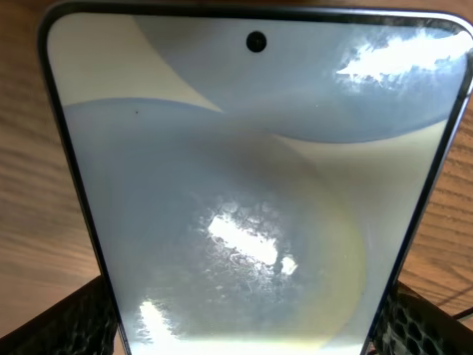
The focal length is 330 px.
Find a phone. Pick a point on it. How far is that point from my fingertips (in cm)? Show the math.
Where the fingertips would meet: pixel (249, 294), depth ~ 9.5 cm
Phone: pixel (257, 120), depth ~ 5.8 cm
Forward = object depth - fingertip depth = 5.8 - 9.5 = -3.7 cm
Right of the fingertips ~ 0.2 cm
Down from the fingertips ~ -4.4 cm
Total distance = sqrt(forward**2 + right**2 + down**2) = sqrt((-3.7)**2 + 0.2**2 + (-4.4)**2) = 5.8 cm
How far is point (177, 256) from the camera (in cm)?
7.5
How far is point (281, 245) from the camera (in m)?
0.072
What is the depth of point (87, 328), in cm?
7.7
